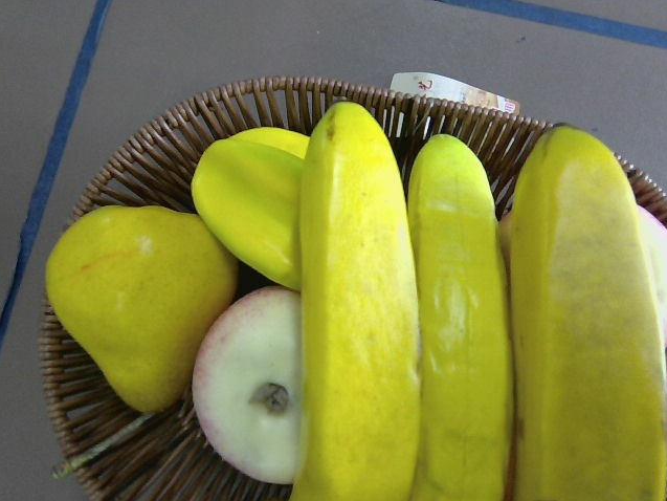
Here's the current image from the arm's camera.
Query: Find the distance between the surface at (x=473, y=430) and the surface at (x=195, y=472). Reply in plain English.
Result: The direct distance between the surface at (x=473, y=430) and the surface at (x=195, y=472) works out to 144 millimetres.
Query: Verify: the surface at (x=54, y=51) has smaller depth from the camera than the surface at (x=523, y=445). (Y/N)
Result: N
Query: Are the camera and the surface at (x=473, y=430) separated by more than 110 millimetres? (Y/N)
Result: Y
